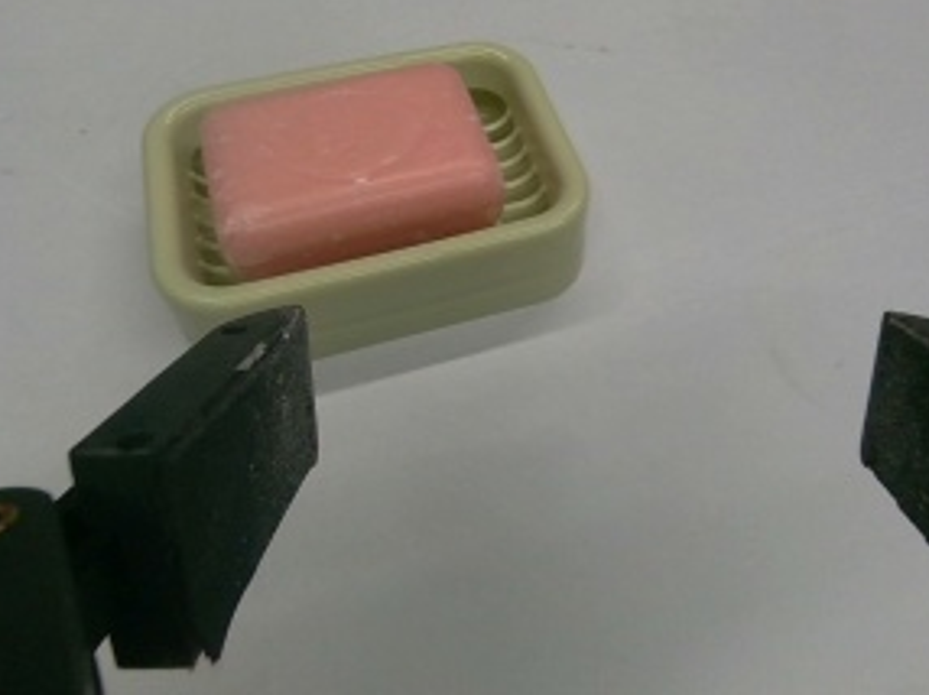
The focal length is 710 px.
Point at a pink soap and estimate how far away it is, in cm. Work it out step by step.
Pixel: (349, 164)
Edge pixels: (212, 198), (484, 136)
Apparent span = √((484 − 212)² + (198 − 136)²) = 279 px
True span ≈ 7.3 cm
Distance from the camera = focal length × true span / apparent span = 710 × 7.3 / 279 = 18.6 cm
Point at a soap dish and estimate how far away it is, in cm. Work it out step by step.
Pixel: (420, 287)
Edge pixels: (150, 241), (579, 167)
Apparent span = √((579 − 150)² + (241 − 167)²) = 435 px
True span ≈ 11.9 cm
Distance from the camera = focal length × true span / apparent span = 710 × 11.9 / 435 = 19.4 cm
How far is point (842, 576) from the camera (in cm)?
18.0
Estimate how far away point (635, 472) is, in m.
0.192
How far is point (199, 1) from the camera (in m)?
0.289
